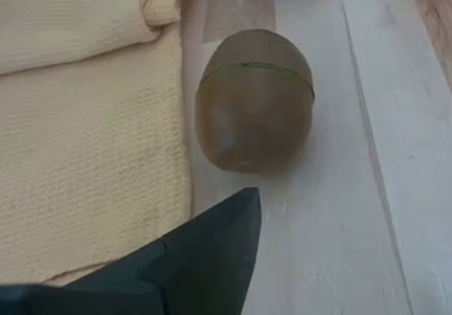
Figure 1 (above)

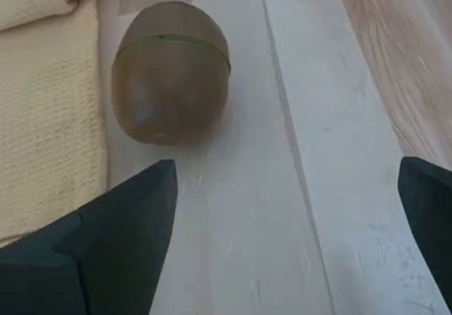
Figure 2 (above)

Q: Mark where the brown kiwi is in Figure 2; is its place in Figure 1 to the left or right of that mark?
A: right
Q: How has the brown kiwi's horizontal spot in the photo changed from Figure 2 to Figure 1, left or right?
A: right
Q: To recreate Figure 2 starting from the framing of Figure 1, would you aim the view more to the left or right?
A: right
